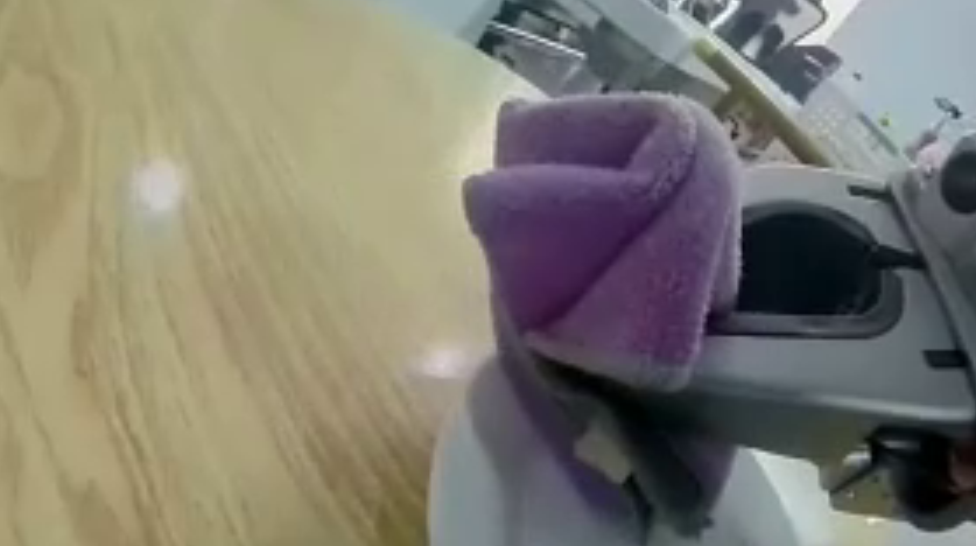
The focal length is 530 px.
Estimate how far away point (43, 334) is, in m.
0.096
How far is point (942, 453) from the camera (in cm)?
10.6
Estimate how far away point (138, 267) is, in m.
0.119
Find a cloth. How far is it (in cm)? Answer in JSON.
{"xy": [610, 225], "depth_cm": 10.4}
